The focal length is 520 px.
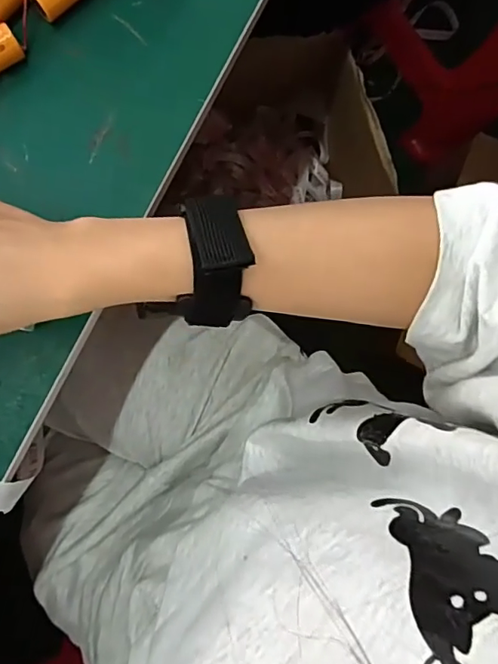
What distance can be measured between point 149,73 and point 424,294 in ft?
0.672

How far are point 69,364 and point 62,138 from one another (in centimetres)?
13.5

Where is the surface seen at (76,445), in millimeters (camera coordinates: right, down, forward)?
(-166, 105, 499)

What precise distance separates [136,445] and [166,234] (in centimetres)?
30.0

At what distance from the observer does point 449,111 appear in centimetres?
94.6

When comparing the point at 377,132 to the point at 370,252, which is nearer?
the point at 370,252

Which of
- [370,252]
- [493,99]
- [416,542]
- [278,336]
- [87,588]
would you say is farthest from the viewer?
[493,99]

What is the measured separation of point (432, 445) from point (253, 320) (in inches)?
11.65

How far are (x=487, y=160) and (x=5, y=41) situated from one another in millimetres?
863

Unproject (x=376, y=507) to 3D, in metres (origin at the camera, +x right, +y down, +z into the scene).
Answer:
(0.049, 0.068, 0.226)

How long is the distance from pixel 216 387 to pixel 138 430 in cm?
7.9

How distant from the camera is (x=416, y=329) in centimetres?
25.3

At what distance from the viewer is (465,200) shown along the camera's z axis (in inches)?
9.43

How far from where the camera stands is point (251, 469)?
361 mm

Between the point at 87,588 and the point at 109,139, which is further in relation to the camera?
the point at 87,588

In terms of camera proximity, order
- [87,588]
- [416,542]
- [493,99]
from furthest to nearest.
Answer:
[493,99]
[87,588]
[416,542]

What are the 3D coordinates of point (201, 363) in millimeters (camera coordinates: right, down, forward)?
(-45, 25, 473)

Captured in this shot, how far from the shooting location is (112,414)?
464 millimetres

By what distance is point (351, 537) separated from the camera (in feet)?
0.687

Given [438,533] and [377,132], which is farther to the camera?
[377,132]

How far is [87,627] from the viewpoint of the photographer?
1.435 ft

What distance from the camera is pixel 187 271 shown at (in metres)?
0.219

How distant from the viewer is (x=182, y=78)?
0.299 meters
